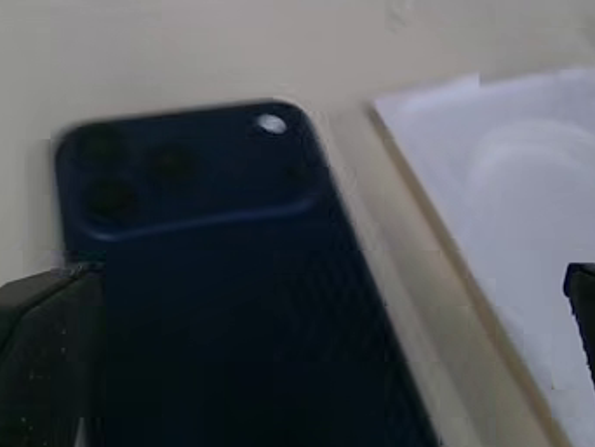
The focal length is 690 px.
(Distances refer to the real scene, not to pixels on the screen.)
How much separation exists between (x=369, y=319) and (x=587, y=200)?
0.308 feet

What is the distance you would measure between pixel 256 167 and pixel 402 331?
0.060 m

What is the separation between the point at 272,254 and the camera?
17.9 centimetres

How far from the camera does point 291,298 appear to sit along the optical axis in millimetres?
173

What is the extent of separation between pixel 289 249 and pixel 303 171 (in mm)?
26

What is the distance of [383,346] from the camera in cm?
17.1

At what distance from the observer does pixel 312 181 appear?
19.4cm

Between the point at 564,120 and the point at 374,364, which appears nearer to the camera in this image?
the point at 374,364

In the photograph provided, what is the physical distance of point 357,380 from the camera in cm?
16.4

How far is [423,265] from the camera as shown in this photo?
0.200 m

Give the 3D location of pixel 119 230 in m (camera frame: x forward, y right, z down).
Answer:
(0.174, -0.046, 0.002)

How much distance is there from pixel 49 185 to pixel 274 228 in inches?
2.66

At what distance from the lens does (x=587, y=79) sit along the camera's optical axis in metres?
0.261

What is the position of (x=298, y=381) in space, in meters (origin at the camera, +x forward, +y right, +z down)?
(0.161, 0.000, 0.037)

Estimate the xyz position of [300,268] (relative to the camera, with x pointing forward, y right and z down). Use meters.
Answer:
(0.179, 0.001, 0.012)

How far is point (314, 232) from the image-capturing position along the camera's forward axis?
0.186 metres

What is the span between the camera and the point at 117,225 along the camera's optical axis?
0.175 meters

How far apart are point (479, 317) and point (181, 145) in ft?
0.314
